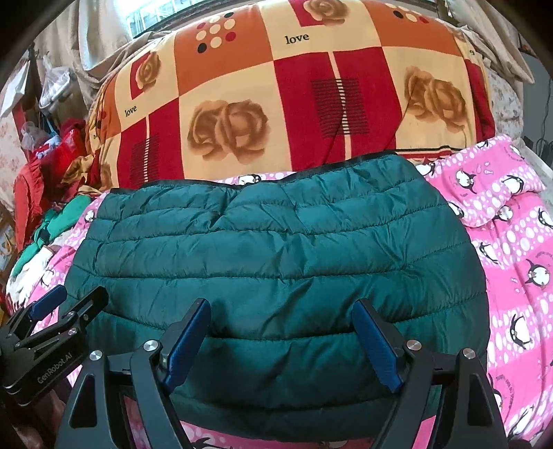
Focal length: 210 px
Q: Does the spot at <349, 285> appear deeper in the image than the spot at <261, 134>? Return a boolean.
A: false
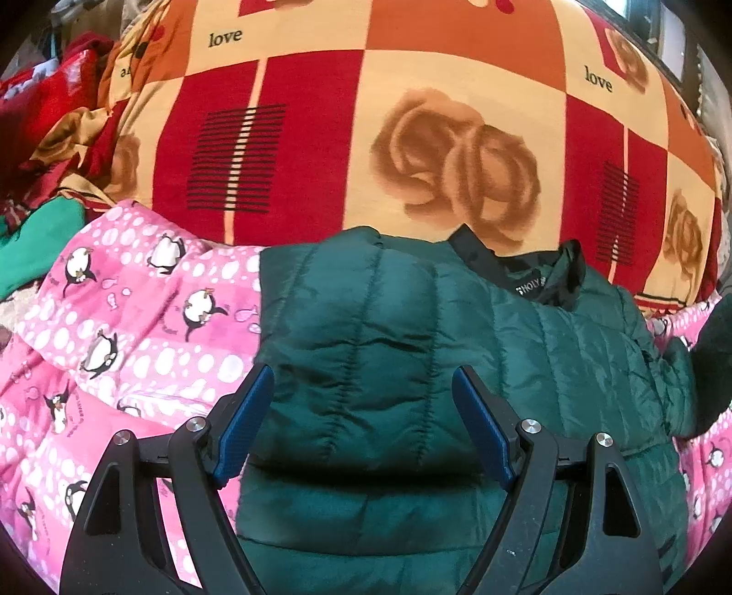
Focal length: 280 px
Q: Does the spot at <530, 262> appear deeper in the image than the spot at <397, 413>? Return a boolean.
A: true
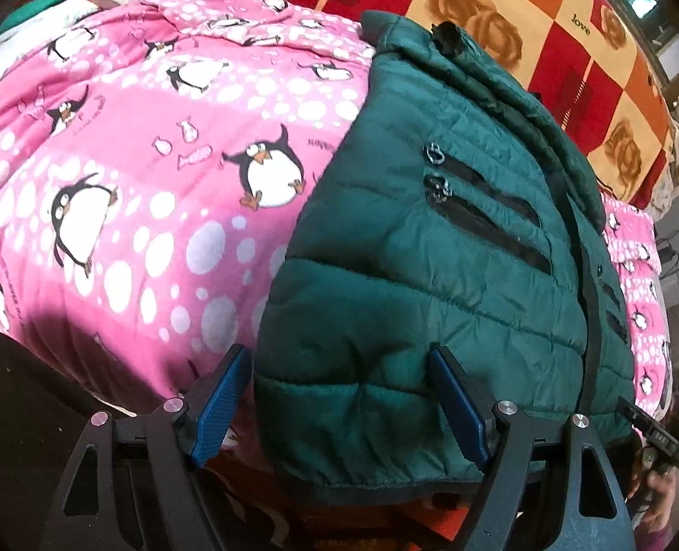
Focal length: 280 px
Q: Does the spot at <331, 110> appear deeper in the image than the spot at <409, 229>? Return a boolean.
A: true
